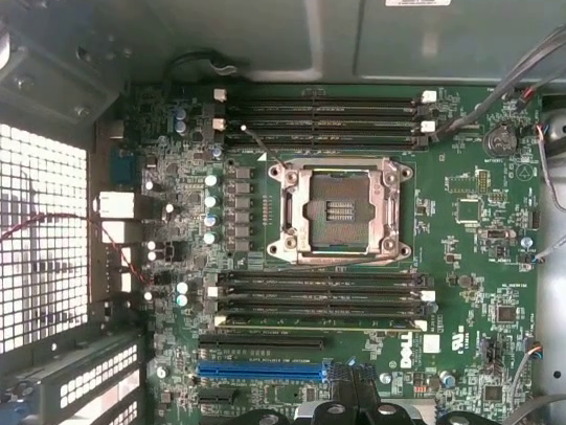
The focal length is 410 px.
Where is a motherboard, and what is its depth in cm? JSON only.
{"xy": [320, 236], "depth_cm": 29.7}
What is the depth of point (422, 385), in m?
0.301
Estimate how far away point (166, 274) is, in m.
0.302
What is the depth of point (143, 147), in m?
0.302
